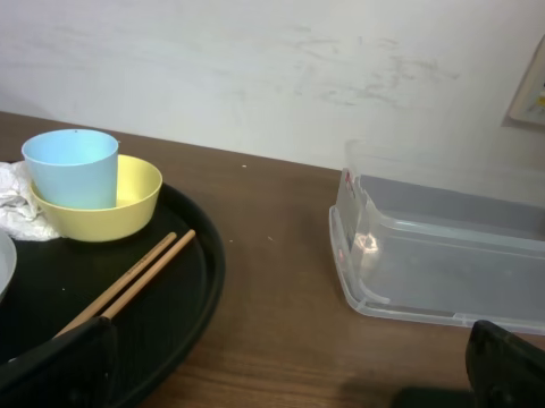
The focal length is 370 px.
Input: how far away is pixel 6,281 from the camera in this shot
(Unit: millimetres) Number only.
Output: 293
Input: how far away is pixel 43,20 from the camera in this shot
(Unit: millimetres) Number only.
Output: 547
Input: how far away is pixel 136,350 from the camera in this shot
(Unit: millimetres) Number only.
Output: 271
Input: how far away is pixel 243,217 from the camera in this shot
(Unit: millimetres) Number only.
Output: 457
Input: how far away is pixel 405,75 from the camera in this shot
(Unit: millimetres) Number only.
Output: 544
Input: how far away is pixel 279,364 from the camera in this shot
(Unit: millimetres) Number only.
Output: 281
